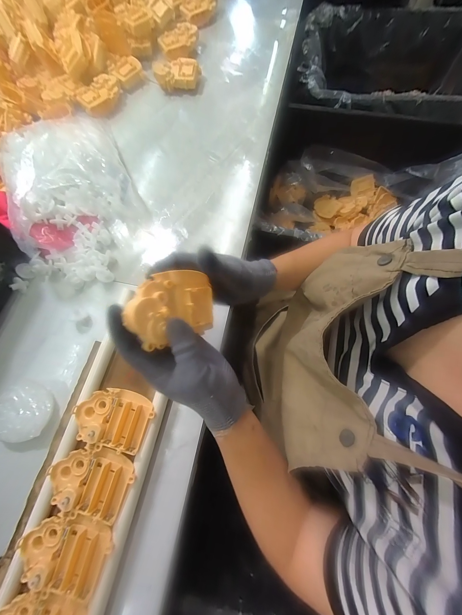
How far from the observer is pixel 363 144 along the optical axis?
691 mm

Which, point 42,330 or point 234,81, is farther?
point 234,81

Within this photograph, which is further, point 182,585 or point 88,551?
point 182,585

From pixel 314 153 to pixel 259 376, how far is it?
72.4 centimetres

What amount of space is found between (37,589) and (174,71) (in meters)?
0.918

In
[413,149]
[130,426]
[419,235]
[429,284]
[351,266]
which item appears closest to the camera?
[429,284]

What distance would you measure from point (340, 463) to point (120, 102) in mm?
810

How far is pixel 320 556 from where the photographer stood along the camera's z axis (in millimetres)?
228

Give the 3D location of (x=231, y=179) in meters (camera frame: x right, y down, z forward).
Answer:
(0.001, -0.261, 0.476)

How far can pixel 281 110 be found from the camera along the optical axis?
65.0 cm

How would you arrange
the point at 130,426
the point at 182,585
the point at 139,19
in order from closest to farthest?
the point at 130,426
the point at 182,585
the point at 139,19

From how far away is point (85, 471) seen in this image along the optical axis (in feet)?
0.997

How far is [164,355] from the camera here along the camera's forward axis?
22.2cm

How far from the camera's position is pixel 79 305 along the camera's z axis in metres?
0.406

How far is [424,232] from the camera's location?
214 mm

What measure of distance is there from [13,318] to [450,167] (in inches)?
40.35

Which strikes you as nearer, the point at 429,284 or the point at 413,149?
the point at 429,284

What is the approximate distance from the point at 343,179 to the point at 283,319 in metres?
0.641

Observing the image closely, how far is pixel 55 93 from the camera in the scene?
1.721ft

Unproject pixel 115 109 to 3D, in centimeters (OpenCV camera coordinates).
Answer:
(-27.7, -47.7, 56.1)

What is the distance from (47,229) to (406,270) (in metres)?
0.550

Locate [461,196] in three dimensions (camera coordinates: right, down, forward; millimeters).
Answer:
(187, -90, 190)

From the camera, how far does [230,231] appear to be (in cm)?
44.0
